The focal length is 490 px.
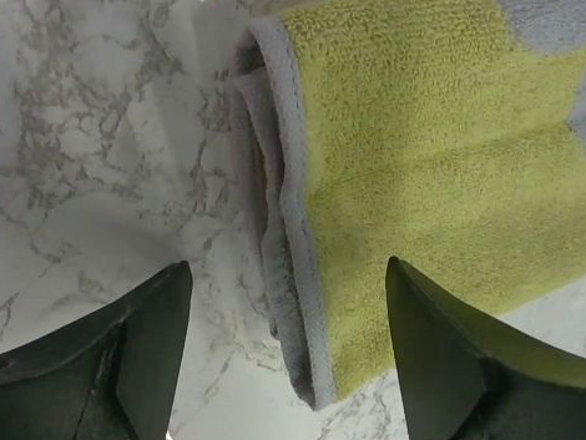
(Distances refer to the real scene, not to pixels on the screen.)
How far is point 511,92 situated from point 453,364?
0.093 meters

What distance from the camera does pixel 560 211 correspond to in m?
0.193

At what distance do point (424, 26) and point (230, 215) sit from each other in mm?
77

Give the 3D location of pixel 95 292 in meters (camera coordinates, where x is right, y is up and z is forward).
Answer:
(-0.059, -0.021, 0.144)

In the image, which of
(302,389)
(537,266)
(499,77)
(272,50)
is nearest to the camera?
(272,50)

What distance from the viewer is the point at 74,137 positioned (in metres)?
0.120

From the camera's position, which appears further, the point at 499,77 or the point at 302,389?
the point at 302,389

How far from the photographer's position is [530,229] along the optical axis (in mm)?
189

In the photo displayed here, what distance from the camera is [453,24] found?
0.125 metres

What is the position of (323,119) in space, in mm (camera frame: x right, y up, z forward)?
(8, 25, 120)

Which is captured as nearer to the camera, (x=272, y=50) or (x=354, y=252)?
(x=272, y=50)

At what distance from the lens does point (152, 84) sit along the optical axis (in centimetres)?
12.2

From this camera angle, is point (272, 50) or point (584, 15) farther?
point (584, 15)

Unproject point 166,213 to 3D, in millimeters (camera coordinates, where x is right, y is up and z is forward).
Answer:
(-37, 2, 142)

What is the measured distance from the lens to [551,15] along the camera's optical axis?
0.453ft

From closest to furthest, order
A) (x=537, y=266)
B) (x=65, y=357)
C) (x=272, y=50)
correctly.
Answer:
1. (x=65, y=357)
2. (x=272, y=50)
3. (x=537, y=266)

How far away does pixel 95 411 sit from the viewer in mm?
80

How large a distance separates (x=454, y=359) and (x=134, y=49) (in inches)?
3.89

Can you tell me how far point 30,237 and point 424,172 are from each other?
114 millimetres

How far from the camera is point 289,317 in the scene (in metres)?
0.147

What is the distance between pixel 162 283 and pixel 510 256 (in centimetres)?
13.3

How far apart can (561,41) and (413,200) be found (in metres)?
0.063

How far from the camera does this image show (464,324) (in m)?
0.096
